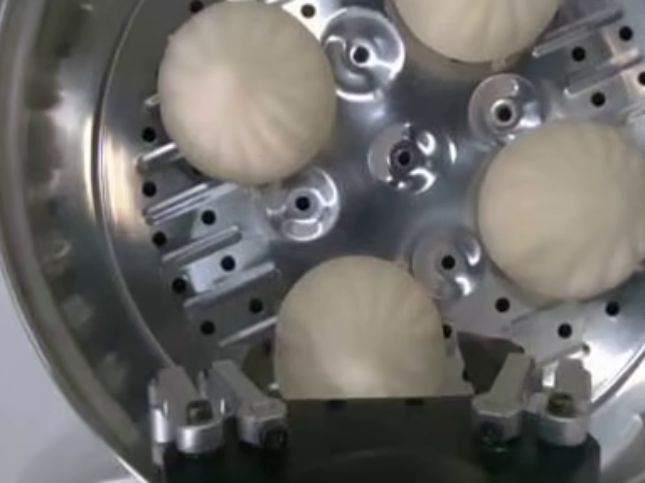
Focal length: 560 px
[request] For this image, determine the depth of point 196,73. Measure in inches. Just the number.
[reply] 8.4
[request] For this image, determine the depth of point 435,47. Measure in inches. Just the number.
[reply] 9.6
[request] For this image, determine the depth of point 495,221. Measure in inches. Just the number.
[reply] 9.0
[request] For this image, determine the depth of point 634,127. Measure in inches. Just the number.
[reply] 9.7
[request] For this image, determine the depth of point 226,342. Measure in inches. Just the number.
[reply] 10.2
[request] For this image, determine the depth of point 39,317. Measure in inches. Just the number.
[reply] 7.3
